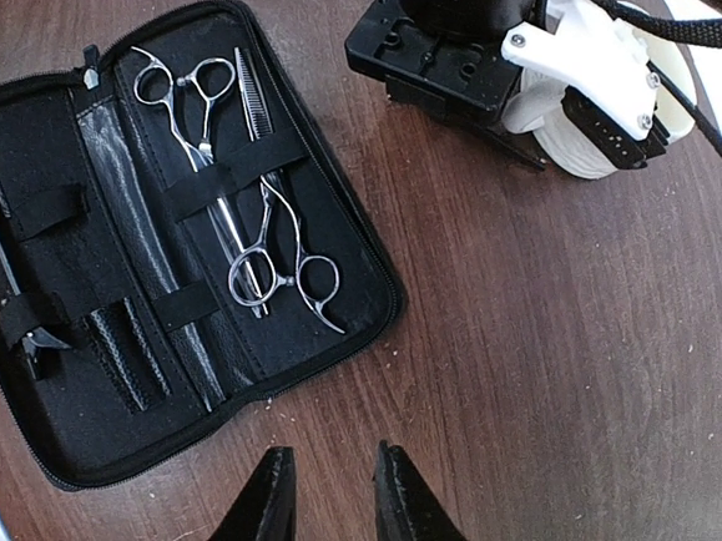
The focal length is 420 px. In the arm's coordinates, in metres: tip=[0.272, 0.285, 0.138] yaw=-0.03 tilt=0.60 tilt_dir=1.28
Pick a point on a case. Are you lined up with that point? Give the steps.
Case: pixel (94, 201)
Spot straight below the gripper: (296, 384)
Offset right in the picture: about -0.107 m
Offset up in the picture: about 0.093 m
Picture right, in the arm's axes = (cos(yaw), sin(yaw)) = (cos(-0.03), sin(-0.03)) = (1.000, -0.030)
Picture up, in the arm's axes = (-sin(yaw), cos(yaw)) = (0.030, 1.000)
Move = offset right * picture right + offset up * picture up = -0.107 * (1.000, -0.030) + 0.093 * (0.030, 1.000) = (-0.104, 0.096) m
Target = tip + move = (0.272, 0.285) + (-0.104, 0.096) = (0.168, 0.381) m
Distance to move = sqrt((-0.104)^2 + 0.096^2) = 0.142 m
Lined up (within 0.02 m)? 0.142 >= 0.02, so no
